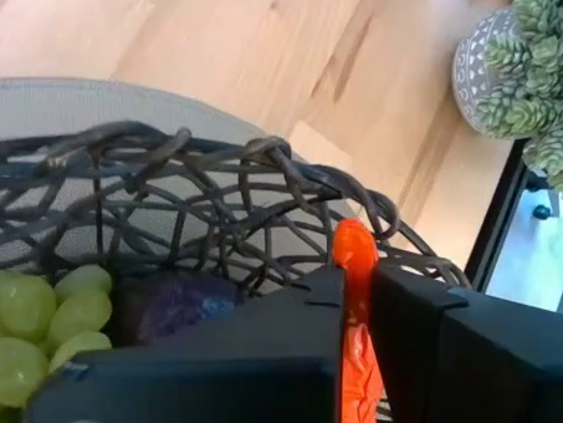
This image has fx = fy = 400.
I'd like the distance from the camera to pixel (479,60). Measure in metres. About 0.260 metres.
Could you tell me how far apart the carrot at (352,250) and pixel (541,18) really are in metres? About 0.211 metres.
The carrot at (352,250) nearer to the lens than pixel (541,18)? Yes.
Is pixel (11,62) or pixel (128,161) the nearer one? Pixel (128,161).
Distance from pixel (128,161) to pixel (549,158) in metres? About 0.240 metres.
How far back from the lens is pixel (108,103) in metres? About 0.203 metres.
